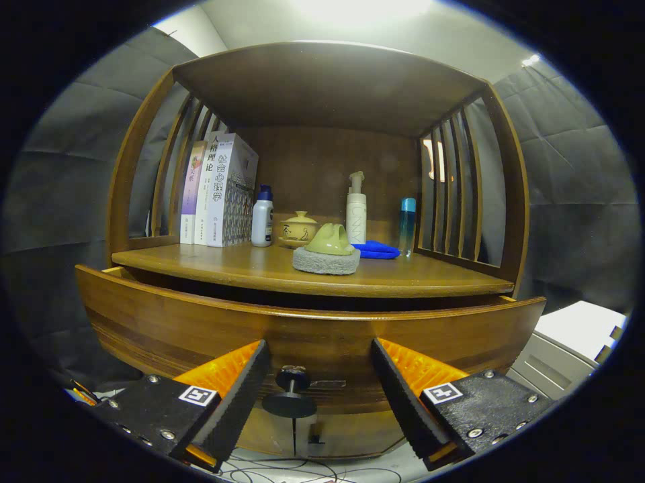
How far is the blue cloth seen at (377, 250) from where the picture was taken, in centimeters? 38.5 centimeters
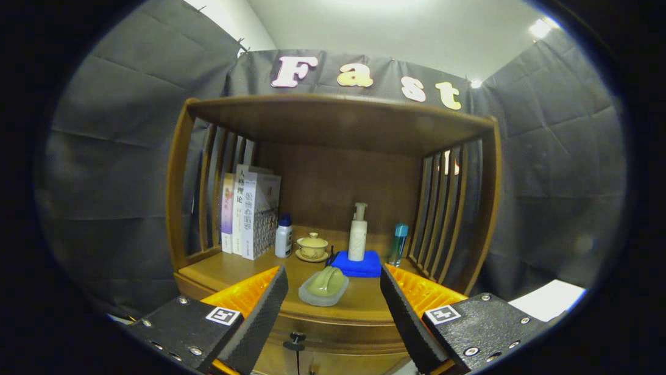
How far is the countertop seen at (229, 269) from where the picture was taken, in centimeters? 36.7 centimeters
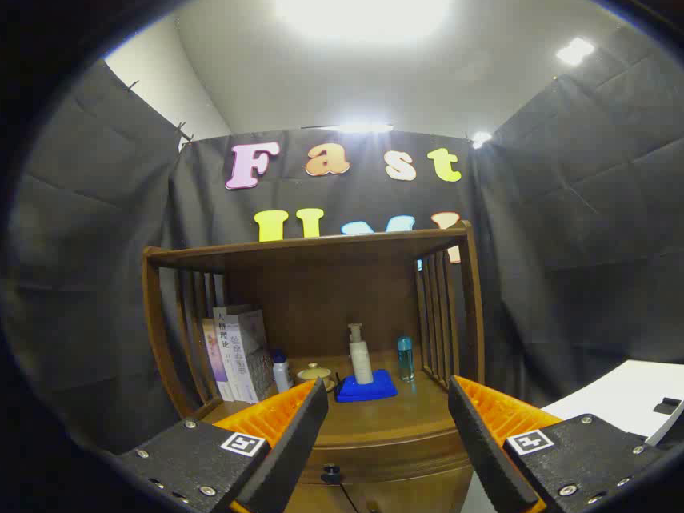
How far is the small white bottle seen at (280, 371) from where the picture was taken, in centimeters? 54.6 centimeters
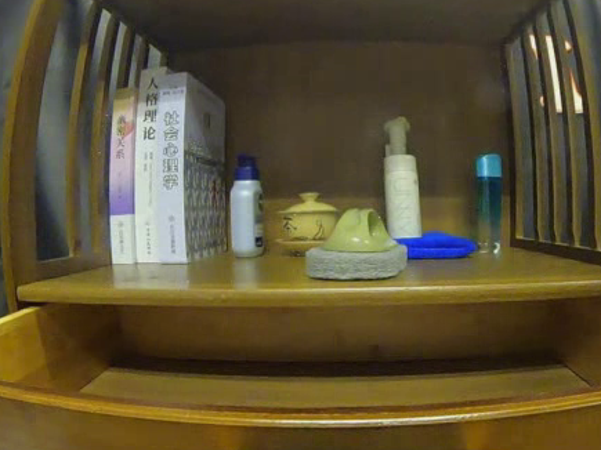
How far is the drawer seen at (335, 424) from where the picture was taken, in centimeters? 13.3 centimeters
